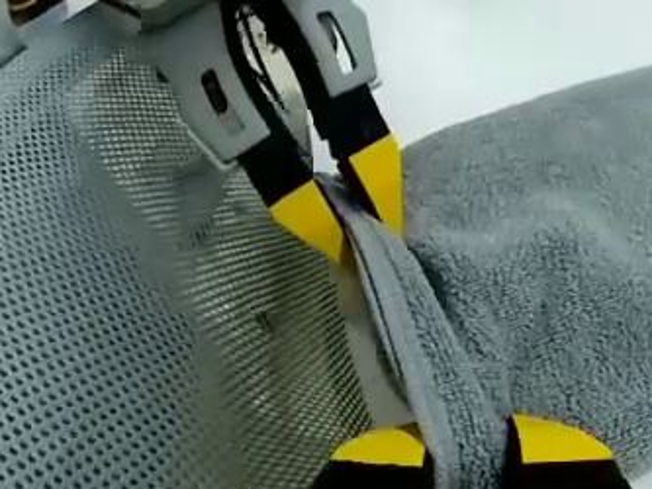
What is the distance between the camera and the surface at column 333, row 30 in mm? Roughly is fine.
148 millimeters
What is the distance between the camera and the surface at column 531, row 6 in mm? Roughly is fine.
334 millimeters
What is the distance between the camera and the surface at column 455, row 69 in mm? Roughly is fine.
280 millimeters
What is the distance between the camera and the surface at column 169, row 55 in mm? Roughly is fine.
134 millimeters
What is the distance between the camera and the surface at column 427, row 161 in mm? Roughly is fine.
193 millimeters
